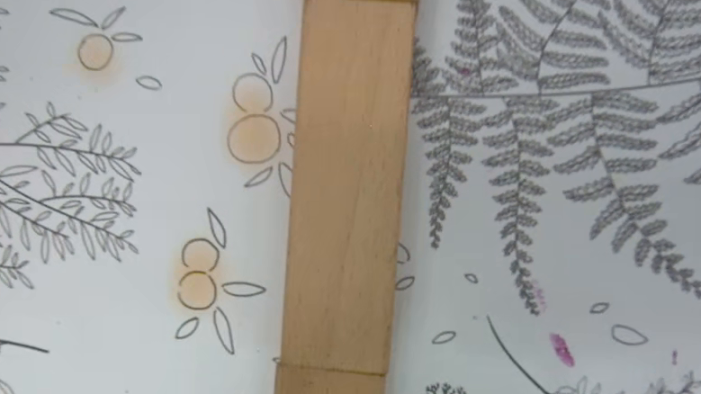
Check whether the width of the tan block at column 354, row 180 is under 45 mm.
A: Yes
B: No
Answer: A: Yes
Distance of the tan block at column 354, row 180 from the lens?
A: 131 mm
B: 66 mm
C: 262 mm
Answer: A: 131 mm
